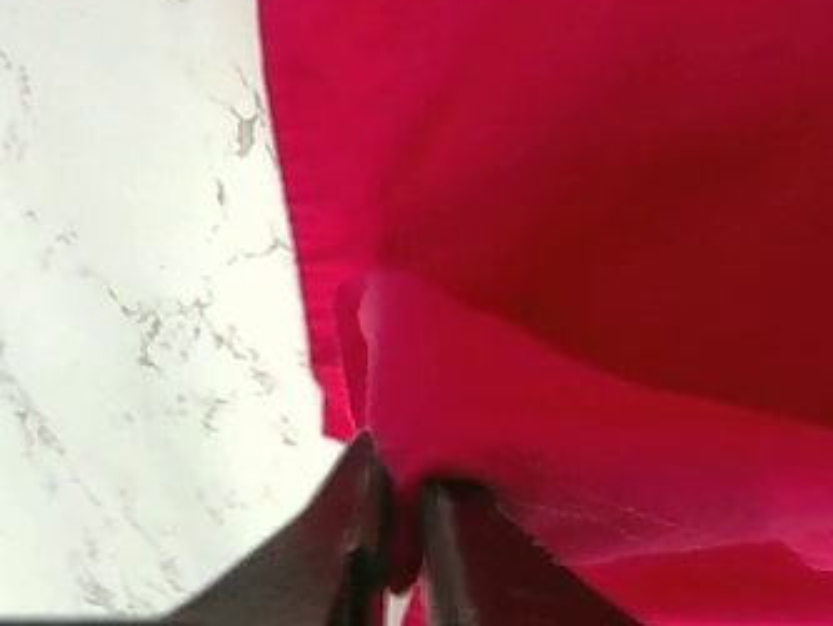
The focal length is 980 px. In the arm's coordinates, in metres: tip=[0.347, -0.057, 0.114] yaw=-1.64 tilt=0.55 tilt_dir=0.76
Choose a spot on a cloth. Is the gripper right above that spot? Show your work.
Cloth: at (736, 76)
Going straight down, the gripper lands at: (579, 224)
Error right in the picture ≈ 0.029 m
Error up in the picture ≈ 0.038 m
Picture right, in the arm's axes = (cos(yaw), sin(yaw)) = (cos(-1.64), sin(-1.64)) = (-0.069, -0.998)
Picture up, in the arm's axes = (-sin(yaw), cos(yaw)) = (0.998, -0.069)
Move = error right · picture right + error up · picture up = 0.029 · (-0.069, -0.998) + 0.038 · (0.998, -0.069) = (0.036, -0.032) m
Target = tip + move = (0.347, -0.057) + (0.036, -0.032) = (0.383, -0.089) m
Distance to move = √(0.036² + (-0.032)²) = 0.048 m
Lined up (within 0.02 m)? 0.048 ≥ 0.02, so no
